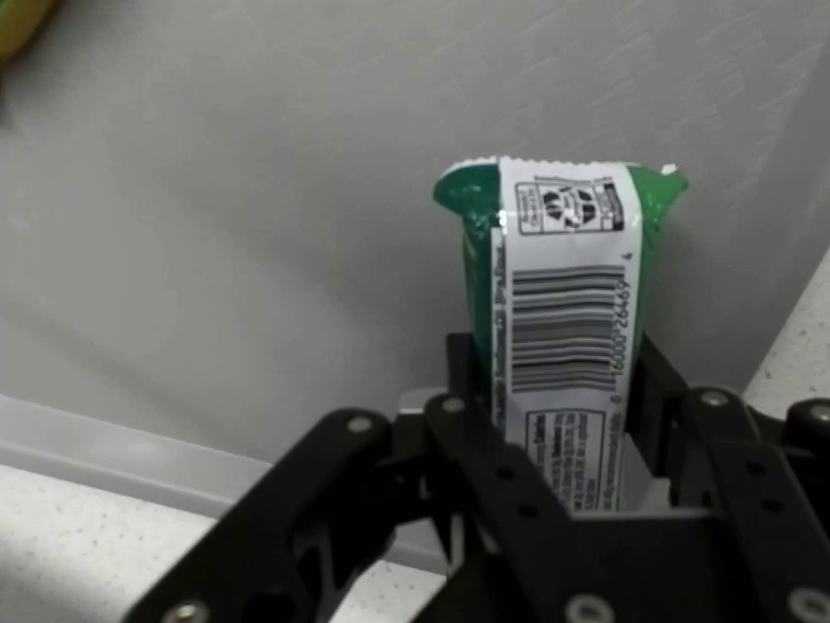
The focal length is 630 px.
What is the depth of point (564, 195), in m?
0.132
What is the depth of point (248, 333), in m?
0.223
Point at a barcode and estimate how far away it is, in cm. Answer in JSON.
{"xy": [570, 301], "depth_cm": 13.7}
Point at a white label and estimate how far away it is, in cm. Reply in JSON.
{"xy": [566, 239], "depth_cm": 13.1}
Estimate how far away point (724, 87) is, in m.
0.170
